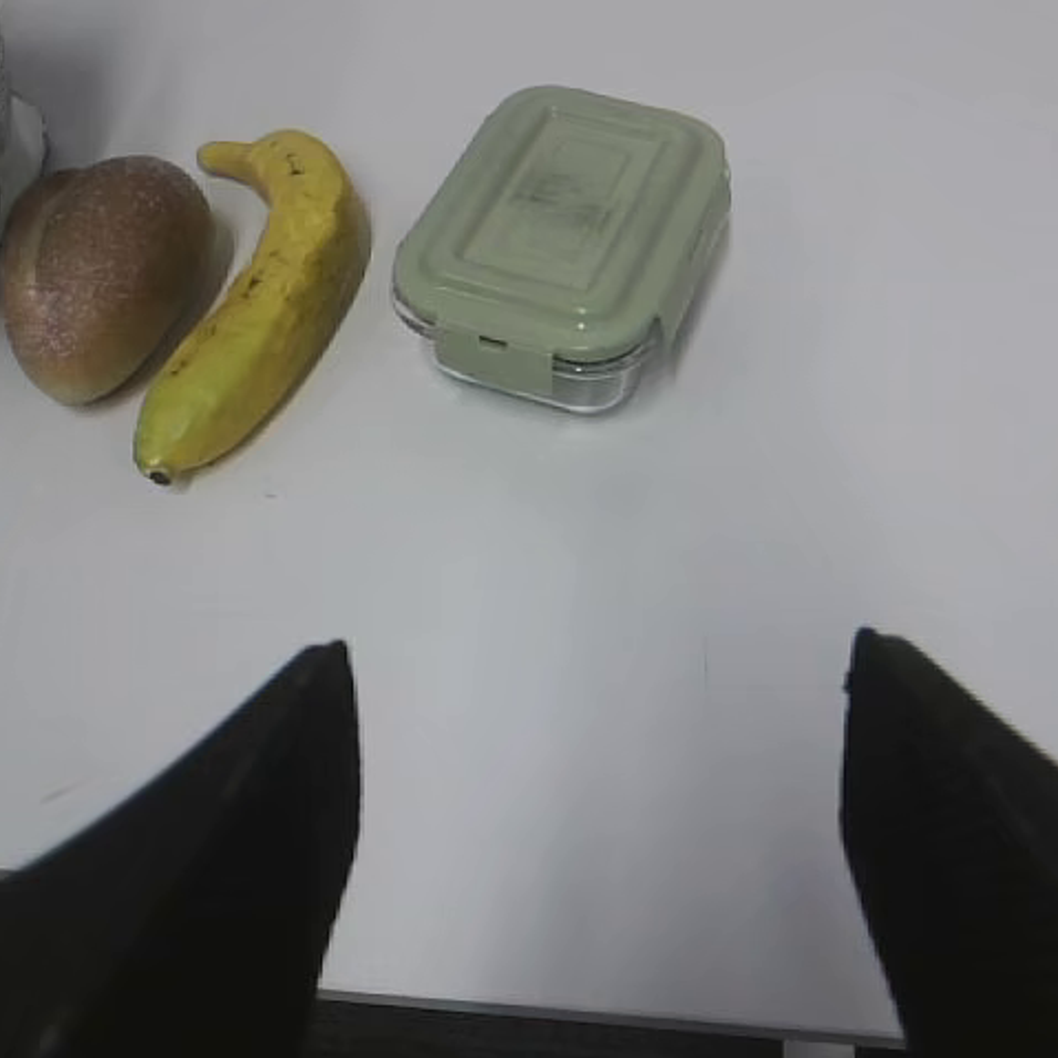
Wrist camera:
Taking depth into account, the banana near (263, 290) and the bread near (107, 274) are 0.05 meters apart.
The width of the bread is 0.10 meters.
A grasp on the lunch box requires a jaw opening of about 0.11 meters.
